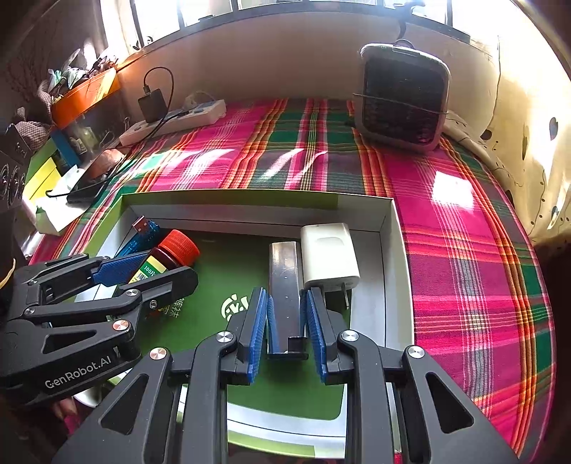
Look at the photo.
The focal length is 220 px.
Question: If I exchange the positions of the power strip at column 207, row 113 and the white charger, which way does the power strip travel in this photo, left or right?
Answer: Right

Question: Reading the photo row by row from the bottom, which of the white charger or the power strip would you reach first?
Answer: The white charger

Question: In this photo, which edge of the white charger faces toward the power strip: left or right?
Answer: Left

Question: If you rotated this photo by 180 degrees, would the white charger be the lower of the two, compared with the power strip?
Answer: No

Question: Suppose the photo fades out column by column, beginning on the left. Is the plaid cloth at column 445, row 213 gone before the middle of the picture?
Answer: No

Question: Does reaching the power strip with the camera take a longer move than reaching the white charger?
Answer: Yes

